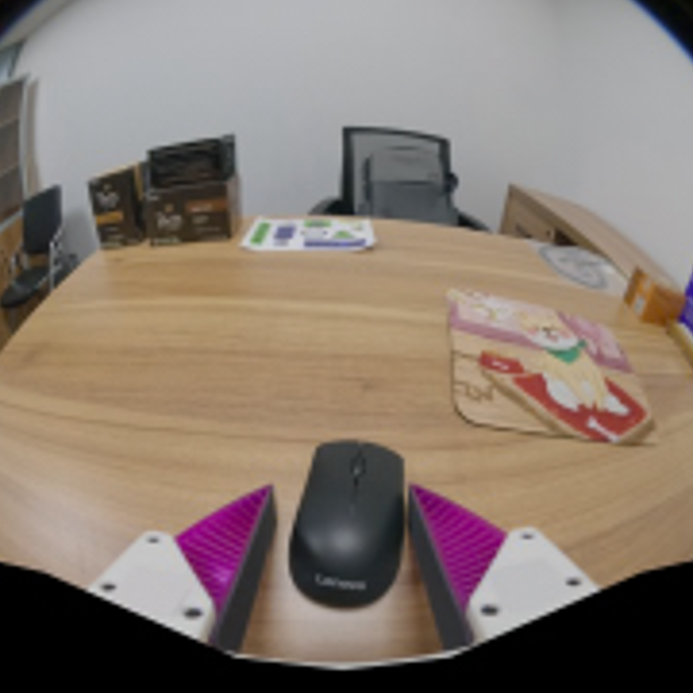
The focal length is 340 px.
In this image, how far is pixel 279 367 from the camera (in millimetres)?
282

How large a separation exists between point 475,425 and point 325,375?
0.128 metres

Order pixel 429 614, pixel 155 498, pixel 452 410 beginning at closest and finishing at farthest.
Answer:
pixel 429 614, pixel 155 498, pixel 452 410

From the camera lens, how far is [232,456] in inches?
8.35

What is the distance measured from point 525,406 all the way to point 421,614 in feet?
0.626

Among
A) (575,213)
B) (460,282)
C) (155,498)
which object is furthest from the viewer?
(575,213)

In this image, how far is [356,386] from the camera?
0.886 ft

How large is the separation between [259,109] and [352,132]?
0.570m

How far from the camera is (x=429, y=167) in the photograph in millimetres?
1066

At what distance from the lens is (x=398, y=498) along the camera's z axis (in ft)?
0.581

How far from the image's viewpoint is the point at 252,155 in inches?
56.25

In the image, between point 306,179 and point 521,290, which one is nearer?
point 521,290

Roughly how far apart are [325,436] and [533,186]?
6.057 ft

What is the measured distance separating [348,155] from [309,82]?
55.8 cm

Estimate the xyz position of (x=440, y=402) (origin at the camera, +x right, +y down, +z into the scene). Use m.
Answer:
(0.076, 0.044, 0.261)

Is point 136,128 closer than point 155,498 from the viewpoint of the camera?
No

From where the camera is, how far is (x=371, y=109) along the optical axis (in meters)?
1.291

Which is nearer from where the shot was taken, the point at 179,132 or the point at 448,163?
the point at 448,163

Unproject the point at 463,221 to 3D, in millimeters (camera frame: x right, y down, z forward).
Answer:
(431, -465, 1132)

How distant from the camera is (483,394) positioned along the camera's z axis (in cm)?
26.6

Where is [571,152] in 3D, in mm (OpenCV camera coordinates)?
(1216, -1076, 1262)

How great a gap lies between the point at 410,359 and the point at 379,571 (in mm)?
193

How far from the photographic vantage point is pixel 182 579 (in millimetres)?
71
